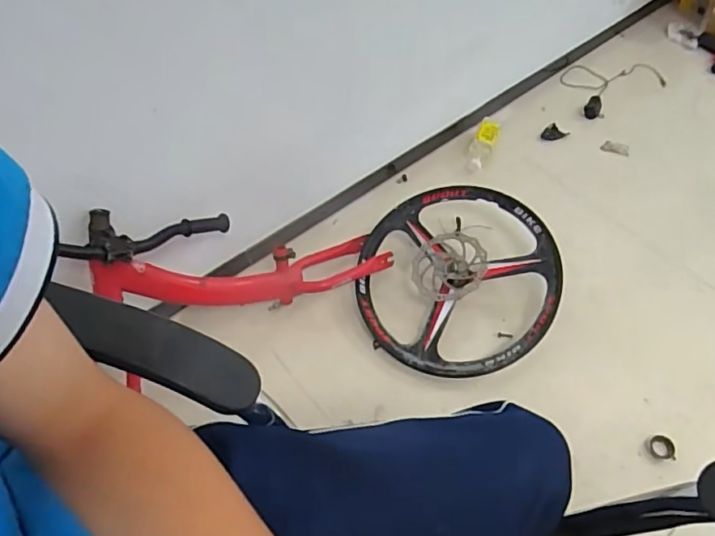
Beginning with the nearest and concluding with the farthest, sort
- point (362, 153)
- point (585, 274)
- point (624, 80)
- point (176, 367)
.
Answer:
point (176, 367)
point (585, 274)
point (362, 153)
point (624, 80)

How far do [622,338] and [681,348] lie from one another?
0.377 feet

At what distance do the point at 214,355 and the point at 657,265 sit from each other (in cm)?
118.0

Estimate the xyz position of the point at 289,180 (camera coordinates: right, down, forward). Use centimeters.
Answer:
(-17.2, -22.4, 143.7)

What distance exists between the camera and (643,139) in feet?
4.711

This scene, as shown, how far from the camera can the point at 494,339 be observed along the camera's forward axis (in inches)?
44.33

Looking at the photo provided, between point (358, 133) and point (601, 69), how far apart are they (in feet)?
2.669

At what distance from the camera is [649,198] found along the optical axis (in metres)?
1.376

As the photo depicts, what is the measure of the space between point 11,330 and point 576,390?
3.164 ft

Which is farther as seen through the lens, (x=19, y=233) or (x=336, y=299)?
(x=336, y=299)

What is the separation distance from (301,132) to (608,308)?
802mm

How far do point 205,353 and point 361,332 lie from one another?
31.41 inches

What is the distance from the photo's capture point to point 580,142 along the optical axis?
1.452m

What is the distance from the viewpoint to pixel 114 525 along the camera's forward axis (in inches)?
12.31

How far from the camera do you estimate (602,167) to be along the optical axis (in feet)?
4.673

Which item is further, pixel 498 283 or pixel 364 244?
pixel 364 244

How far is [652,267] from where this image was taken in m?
1.266

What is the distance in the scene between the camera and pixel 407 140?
1.367 m

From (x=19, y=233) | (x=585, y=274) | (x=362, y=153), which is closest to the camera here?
(x=19, y=233)

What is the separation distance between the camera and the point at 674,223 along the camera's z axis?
1.338 metres

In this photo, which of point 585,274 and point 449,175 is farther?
point 449,175

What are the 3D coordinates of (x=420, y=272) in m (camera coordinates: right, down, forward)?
(0.135, 0.009, 1.174)

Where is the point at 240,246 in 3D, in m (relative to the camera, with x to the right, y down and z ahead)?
(-0.238, -0.044, 1.166)
